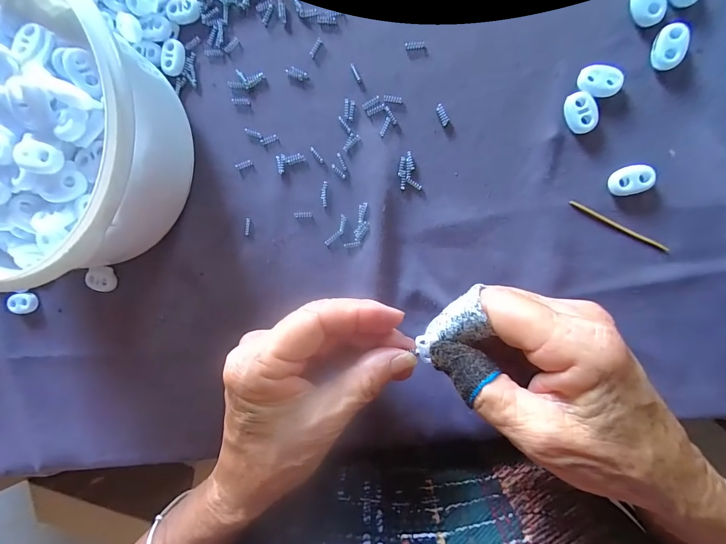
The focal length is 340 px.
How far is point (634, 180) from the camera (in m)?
0.188
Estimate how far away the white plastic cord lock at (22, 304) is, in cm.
25.5
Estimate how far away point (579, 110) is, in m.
0.190
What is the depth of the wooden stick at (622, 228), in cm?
19.5
